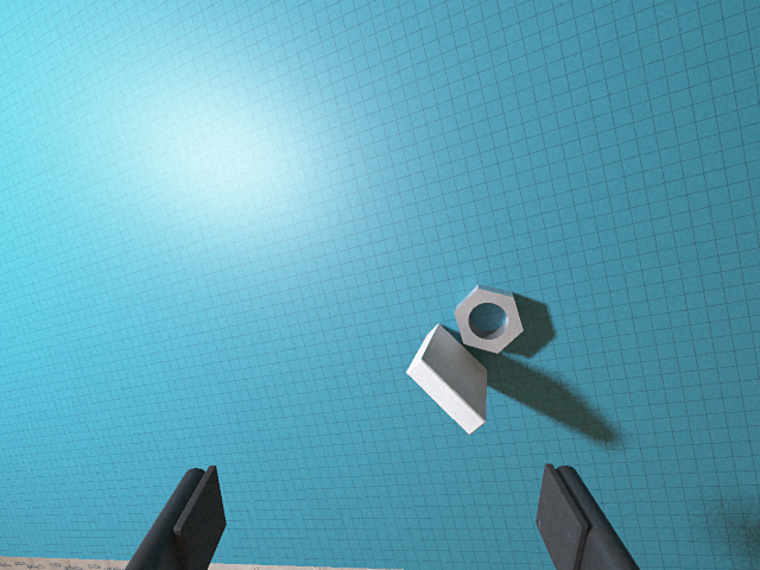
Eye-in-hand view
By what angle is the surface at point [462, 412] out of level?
1 degree
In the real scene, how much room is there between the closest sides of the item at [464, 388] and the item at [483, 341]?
7 millimeters
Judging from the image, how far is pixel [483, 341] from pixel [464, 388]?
45 millimeters
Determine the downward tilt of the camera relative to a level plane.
71 degrees
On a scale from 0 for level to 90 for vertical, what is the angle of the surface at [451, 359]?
90 degrees
